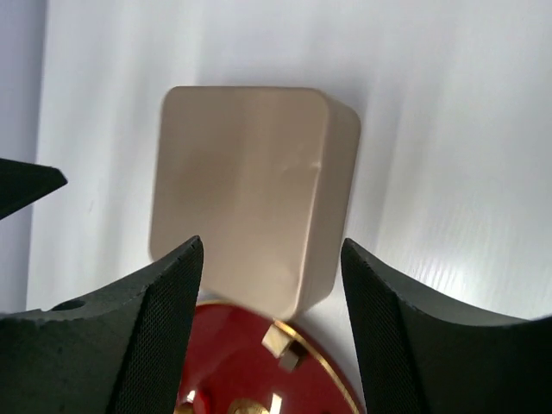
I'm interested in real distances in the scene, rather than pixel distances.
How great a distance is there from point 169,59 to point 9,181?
0.856ft

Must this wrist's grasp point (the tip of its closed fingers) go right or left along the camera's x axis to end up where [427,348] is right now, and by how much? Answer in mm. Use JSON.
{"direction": "right", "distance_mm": 32}

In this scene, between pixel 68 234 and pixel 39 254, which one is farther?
pixel 39 254

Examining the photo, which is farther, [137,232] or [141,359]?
[137,232]

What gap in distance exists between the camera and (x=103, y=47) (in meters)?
0.486

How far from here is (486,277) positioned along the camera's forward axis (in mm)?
241

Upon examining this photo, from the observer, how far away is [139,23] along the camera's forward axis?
44.0 centimetres

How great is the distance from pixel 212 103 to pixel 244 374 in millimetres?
281

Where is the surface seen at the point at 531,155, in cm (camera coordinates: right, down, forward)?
(17.1, -3.4, 22.4)

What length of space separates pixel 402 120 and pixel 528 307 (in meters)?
0.161

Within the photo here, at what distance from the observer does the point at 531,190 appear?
225 mm

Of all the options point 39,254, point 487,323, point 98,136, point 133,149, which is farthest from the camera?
point 39,254

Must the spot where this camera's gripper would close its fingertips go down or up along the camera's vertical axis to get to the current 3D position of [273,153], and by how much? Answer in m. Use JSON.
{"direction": "up", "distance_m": 0.058}

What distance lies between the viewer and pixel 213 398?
39.0 cm

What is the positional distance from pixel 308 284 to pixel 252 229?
6.1 centimetres

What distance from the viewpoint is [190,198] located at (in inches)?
12.05

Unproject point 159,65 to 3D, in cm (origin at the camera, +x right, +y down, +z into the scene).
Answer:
(-14.7, -17.6, 42.1)

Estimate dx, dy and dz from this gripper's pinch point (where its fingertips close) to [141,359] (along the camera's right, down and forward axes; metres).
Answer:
(-0.031, 0.020, -0.066)

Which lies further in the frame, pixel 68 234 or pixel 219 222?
pixel 68 234

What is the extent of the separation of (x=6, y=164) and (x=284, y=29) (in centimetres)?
25.4

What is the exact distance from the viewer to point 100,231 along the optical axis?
50.7 cm

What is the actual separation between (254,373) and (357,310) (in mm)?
278

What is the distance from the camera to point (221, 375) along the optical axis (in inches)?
15.00

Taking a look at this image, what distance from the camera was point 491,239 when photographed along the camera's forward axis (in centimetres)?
23.9

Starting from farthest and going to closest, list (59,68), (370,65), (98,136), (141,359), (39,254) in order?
1. (39,254)
2. (59,68)
3. (98,136)
4. (370,65)
5. (141,359)

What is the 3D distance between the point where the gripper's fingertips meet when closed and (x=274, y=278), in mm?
116

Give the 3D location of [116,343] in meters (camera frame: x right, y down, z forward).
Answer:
(-0.033, 0.029, 0.070)
